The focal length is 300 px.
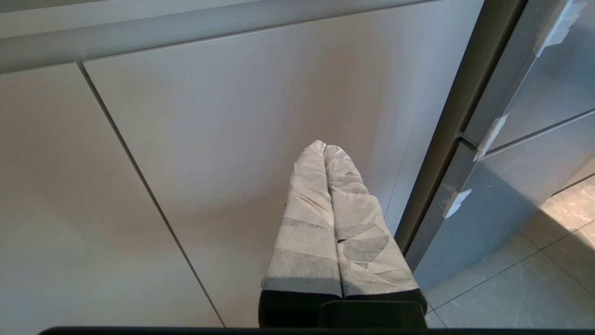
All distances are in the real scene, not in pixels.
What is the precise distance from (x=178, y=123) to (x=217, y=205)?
0.554 ft

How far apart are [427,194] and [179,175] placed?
60.1 cm

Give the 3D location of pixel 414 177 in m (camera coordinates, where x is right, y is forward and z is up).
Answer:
(0.280, 0.718, -0.014)

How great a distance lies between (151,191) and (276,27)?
0.273m

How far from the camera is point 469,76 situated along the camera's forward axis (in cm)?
55.0

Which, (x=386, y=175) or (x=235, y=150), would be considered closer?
(x=235, y=150)

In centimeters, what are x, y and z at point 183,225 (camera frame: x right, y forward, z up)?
(-18.0, 48.9, -8.7)

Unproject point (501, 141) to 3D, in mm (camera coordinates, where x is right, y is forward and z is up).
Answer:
(401, 590, 57)

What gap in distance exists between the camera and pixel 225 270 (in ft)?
2.075

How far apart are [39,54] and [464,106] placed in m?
0.634

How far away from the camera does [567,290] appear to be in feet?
3.960

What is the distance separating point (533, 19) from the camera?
0.428 metres

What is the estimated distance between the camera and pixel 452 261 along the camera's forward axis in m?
1.057

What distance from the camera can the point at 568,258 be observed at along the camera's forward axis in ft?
4.252

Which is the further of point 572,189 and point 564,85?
point 572,189

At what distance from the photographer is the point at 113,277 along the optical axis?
0.502m

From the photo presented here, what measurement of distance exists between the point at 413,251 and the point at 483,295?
55.5 cm

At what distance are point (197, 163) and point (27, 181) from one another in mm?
183

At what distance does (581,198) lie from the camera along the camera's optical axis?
1.508 m

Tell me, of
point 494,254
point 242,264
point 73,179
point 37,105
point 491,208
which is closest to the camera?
point 37,105

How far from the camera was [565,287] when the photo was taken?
1.213 meters

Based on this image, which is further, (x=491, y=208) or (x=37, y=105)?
(x=491, y=208)

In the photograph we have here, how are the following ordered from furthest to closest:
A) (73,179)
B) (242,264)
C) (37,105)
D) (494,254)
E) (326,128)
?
(494,254) → (242,264) → (326,128) → (73,179) → (37,105)
